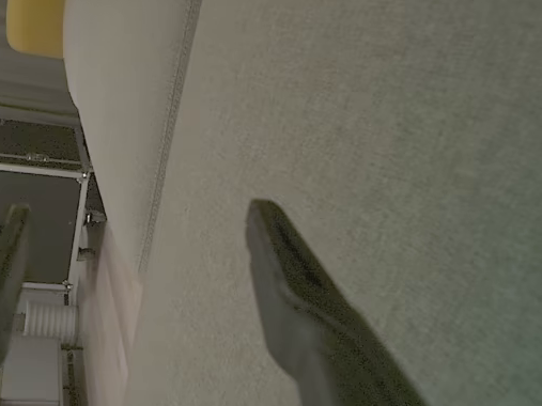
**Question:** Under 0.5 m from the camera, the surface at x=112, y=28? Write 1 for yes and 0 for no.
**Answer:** 0

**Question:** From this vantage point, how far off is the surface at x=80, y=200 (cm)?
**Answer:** It's roughly 267.1 cm from the lens.

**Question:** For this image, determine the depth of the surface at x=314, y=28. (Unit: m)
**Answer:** The camera is 0.222 m from the surface at x=314, y=28.

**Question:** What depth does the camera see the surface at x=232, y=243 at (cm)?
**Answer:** That's 26.8 cm.

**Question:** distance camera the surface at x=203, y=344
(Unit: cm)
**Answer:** Approximately 28.9 cm.

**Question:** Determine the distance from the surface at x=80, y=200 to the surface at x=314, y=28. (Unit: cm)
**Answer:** approx 265.1 cm

